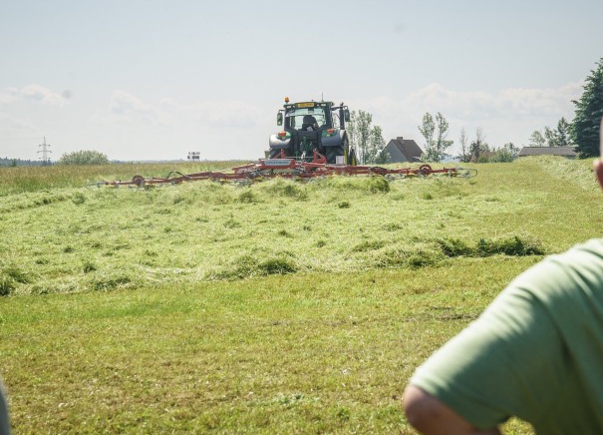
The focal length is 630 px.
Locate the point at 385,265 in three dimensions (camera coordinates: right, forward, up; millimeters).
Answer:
(1115, 8414, -643)

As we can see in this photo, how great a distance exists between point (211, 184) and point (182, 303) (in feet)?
34.0

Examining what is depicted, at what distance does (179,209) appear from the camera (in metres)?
14.7

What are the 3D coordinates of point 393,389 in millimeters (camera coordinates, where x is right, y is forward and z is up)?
(631, 4374, -1184)

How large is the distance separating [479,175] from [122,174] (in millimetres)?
19186

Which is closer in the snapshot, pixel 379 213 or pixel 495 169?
pixel 379 213

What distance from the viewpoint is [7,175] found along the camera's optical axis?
1117 inches

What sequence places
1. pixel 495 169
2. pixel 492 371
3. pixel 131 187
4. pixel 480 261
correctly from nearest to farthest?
pixel 492 371
pixel 480 261
pixel 131 187
pixel 495 169

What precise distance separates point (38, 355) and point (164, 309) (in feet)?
5.54

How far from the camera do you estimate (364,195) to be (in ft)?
52.8

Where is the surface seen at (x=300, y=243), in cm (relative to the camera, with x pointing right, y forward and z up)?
(-2, 1004, -42)

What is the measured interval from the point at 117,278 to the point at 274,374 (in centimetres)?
409

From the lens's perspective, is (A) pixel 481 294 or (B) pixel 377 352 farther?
(A) pixel 481 294

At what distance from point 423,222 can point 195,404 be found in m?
7.68

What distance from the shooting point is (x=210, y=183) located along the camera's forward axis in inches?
682

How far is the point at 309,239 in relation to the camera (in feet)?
33.9

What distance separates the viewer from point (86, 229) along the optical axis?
12319mm

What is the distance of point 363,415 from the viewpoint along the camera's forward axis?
399cm

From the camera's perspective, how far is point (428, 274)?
310 inches

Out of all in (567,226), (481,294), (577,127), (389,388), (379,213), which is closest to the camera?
(389,388)

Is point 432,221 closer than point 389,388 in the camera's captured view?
No

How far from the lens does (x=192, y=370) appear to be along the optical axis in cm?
488

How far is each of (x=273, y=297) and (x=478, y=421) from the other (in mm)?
5984
